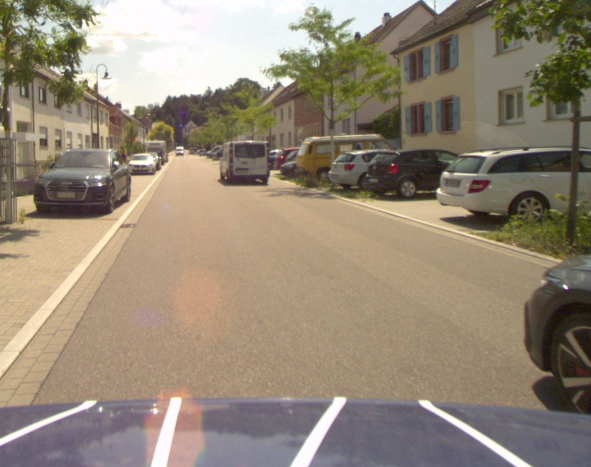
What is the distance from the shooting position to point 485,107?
73.7 ft

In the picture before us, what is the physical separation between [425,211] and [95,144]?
41.1 meters

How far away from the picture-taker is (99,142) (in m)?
47.4

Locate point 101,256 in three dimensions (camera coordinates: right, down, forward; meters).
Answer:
(-3.11, 0.41, 7.42)

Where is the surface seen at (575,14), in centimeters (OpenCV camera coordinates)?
(392, -323, 782)

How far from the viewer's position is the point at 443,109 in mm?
25561

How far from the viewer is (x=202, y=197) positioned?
673 inches

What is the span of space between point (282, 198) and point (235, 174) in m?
4.43

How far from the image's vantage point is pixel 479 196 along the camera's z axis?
10337 mm

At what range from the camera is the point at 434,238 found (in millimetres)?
10087

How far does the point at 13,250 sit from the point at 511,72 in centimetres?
1953

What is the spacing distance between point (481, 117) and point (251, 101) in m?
21.7

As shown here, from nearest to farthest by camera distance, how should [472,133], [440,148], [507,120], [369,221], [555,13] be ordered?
1. [555,13]
2. [369,221]
3. [507,120]
4. [472,133]
5. [440,148]

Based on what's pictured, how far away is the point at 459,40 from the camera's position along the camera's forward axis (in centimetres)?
2363

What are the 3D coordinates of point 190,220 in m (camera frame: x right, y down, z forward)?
(-2.55, -0.28, 11.43)

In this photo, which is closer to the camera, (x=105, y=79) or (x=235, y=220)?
(x=235, y=220)

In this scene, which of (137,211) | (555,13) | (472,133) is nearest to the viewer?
(555,13)

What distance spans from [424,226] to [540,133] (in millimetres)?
10581

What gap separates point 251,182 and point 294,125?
118 ft

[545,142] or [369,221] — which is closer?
[369,221]

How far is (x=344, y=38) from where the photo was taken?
61.5ft

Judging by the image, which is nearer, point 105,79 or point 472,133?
point 472,133

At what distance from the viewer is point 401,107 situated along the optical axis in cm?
2974
